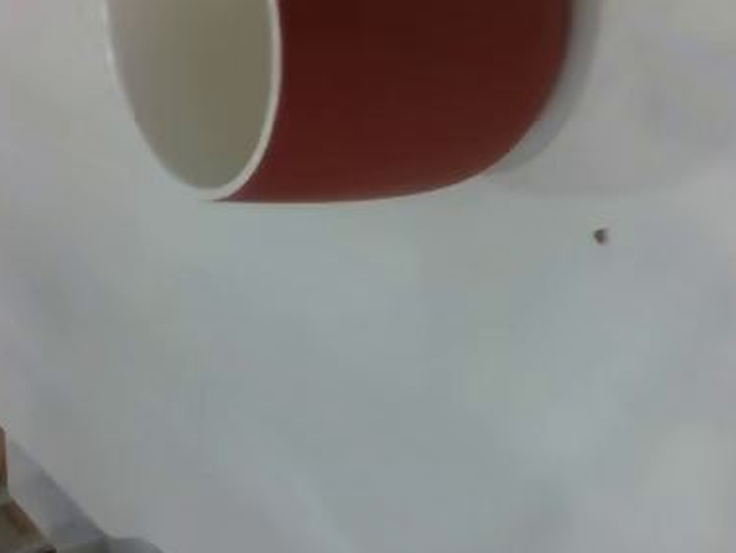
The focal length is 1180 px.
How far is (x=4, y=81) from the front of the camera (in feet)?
1.934

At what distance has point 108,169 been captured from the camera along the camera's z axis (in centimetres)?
52.2

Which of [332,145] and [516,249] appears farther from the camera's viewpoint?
[516,249]

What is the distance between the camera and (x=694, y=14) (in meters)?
0.271

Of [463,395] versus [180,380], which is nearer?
[463,395]

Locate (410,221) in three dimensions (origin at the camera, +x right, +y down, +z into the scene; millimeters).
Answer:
(13, -17, 364)

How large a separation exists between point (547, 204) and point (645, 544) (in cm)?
9.5

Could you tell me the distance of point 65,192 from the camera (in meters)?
0.562

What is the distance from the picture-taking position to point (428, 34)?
26.4 centimetres

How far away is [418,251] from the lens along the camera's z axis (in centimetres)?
36.3

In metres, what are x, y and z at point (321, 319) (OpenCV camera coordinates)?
(-0.016, 0.015, 0.413)

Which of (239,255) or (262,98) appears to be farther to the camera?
(239,255)

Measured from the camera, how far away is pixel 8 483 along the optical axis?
1.674 metres

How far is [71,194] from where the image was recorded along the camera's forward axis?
0.557 meters

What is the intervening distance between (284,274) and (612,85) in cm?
16.7

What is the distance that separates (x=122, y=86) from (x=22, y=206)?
1.066ft

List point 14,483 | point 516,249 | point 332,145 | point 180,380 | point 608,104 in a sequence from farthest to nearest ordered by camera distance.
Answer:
1. point 14,483
2. point 180,380
3. point 516,249
4. point 608,104
5. point 332,145

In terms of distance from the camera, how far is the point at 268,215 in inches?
16.81

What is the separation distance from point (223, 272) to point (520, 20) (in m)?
0.211

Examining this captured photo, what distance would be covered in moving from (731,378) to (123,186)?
1.004 feet

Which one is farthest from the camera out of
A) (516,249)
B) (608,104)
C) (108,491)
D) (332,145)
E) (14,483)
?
(14,483)

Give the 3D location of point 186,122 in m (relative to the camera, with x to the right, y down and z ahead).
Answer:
(-0.045, -0.039, 0.301)

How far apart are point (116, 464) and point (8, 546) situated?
1247 millimetres
